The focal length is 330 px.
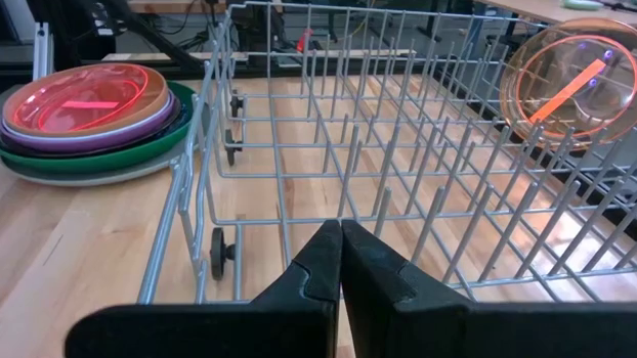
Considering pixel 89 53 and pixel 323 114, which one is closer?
pixel 323 114

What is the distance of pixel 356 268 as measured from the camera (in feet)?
0.264

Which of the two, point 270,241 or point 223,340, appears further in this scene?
point 270,241

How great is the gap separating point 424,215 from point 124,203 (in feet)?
1.054

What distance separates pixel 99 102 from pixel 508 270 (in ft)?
1.677

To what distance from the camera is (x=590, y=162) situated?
42.5cm

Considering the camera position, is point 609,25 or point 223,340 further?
point 609,25

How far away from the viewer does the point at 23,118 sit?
0.379m

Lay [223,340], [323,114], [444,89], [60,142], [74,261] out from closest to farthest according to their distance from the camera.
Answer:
[223,340], [74,261], [60,142], [323,114], [444,89]

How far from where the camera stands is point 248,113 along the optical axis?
0.549 meters

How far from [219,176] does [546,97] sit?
1.405ft

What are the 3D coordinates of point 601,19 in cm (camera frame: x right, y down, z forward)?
(31.8, -17.8, 37.0)

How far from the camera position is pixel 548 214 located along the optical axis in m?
0.361

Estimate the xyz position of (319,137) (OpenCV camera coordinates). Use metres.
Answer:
(0.001, -0.061, 0.488)

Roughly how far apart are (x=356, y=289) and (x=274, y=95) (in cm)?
53.4

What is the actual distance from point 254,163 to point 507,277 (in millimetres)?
305

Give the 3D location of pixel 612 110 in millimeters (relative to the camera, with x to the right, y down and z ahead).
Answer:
(350, -81, 392)

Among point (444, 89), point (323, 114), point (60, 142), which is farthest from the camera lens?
point (444, 89)

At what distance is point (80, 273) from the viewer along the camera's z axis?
0.938ft

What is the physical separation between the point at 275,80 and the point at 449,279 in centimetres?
52.6

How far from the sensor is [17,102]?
1.305 ft

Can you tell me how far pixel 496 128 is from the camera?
1.750ft

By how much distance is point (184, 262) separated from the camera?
299 millimetres
